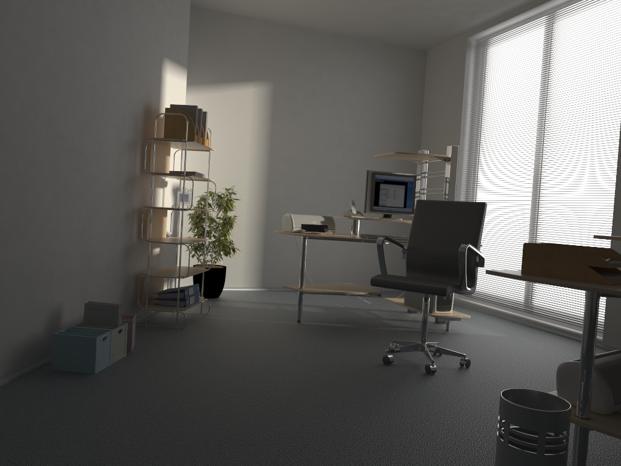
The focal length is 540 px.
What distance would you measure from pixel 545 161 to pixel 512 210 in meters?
0.61

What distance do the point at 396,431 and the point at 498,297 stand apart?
3588 mm

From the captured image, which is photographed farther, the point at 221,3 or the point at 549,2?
the point at 221,3

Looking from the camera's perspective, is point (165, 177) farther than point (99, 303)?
Yes

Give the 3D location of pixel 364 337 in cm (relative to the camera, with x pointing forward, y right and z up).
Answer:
(404, 40, -78)

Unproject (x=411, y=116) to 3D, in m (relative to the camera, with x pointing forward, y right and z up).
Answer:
(6.64, 1.25, 1.43)

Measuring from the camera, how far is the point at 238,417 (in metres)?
2.35

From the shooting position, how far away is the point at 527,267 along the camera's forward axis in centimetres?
199

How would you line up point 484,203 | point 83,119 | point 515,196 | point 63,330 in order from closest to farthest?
1. point 63,330
2. point 83,119
3. point 484,203
4. point 515,196

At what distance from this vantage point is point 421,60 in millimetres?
6645

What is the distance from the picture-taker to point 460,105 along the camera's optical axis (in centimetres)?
598

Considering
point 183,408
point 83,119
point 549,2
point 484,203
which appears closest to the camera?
point 183,408

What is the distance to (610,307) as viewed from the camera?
4113 mm

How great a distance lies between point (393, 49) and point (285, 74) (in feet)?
4.68

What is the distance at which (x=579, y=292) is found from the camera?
4464 millimetres

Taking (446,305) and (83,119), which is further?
(446,305)

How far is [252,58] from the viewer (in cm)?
590

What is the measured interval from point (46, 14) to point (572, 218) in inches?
168

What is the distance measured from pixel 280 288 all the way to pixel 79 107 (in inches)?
136

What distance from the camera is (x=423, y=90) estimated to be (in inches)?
263

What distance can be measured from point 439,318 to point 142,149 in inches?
106

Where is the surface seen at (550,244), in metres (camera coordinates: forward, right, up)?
(2.14, 0.95, -0.04)

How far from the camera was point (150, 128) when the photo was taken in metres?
4.16
